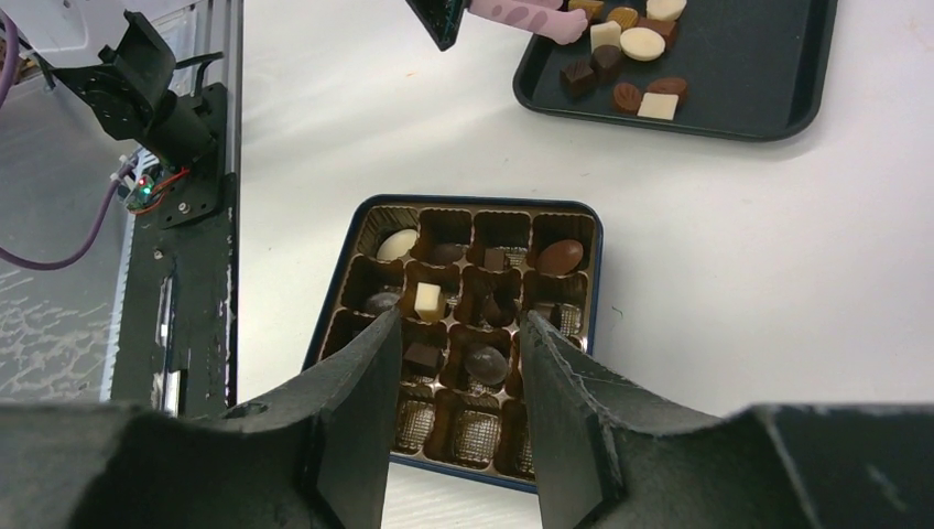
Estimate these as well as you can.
Query: If x were measured rightward from the left edge, which of the white square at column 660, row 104 and the image centre would have the higher x, the centre or the object?
Result: the object
Query: Which way should a virtual pan shift the view, right or left, so that the white square drifts toward the centre?
Result: right
